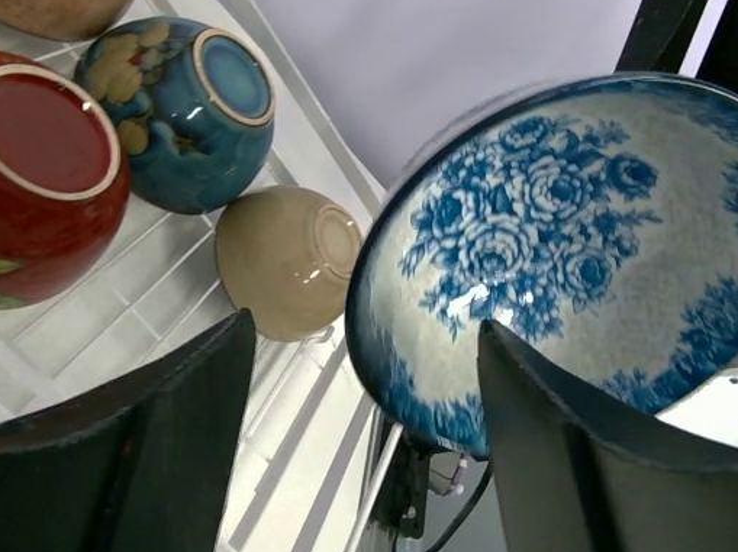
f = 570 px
**Question:** What's the depth of the spot at pixel (209,299) in this frame?
**Answer:** 16.1 inches

**Question:** Which of the spot at pixel (596,409) and the spot at pixel (432,383) is at the greater distance from the camera?
**Answer:** the spot at pixel (432,383)

**Question:** I'd like to know which is nearer the camera: the spot at pixel (537,120) or the spot at pixel (87,417).
**Answer:** the spot at pixel (87,417)

**Question:** If you stretched a string from the spot at pixel (161,422) straight to the spot at pixel (432,383), how long would it be?
**Answer:** 4.0 inches

